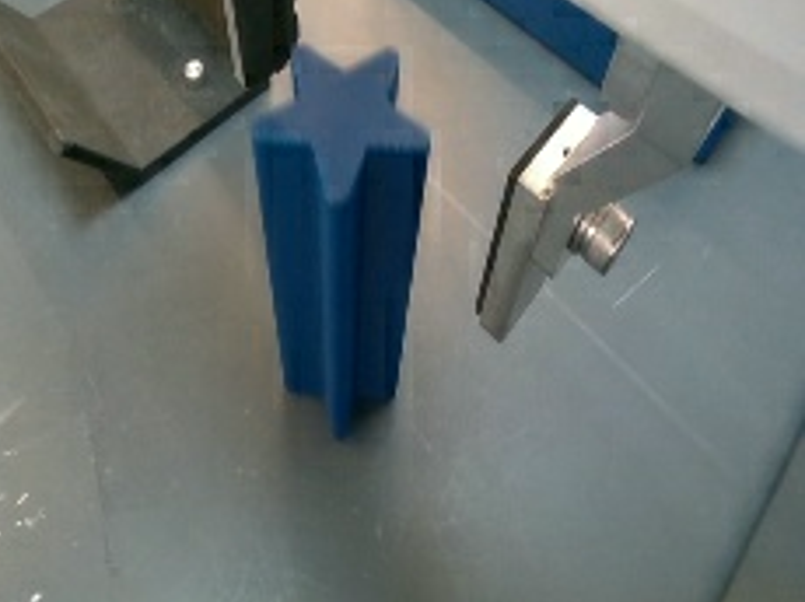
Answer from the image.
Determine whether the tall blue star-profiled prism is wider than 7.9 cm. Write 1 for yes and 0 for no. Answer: 0
